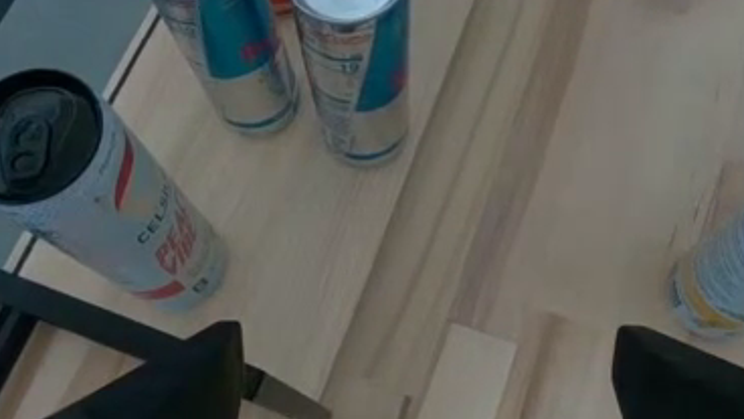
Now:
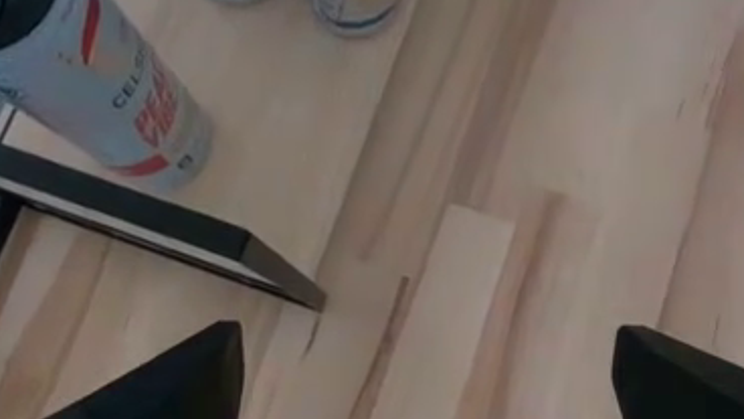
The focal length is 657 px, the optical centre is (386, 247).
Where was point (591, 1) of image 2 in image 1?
[585, 132]
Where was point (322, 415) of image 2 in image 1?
out of view
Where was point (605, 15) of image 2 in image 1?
[598, 145]
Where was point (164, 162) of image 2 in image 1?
[181, 287]
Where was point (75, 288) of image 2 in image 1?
hidden
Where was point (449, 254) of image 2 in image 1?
[452, 373]
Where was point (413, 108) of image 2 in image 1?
[418, 231]
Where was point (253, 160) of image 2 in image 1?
[265, 282]
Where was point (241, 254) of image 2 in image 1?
[255, 392]
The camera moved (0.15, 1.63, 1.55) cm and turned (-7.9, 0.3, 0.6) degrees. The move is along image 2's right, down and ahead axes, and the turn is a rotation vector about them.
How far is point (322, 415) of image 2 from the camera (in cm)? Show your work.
Same point in image 1: out of view, so can't triangulate
Estimated depth ≈ 37.1 cm
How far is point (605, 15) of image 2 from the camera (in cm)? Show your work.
Same point in image 1: (598, 145)
Lens distortion: small
Without the rotation = (598, 145) rotated by (7.9, -0.3, -0.6) degrees = (599, 48)
Shift in y = 48 − 15 = 33 px
Pixels from centre = 48 − 247 = -199 px
Depth = (focal length × move down − pixels from centre × move ahead) ÷ shift = (657 × 1.63 − (-199) × 1.55) ÷ 33 = (1070.91 − (-308.45)) ÷ 33 = 1379.36 ÷ 33 = 41.8 cm
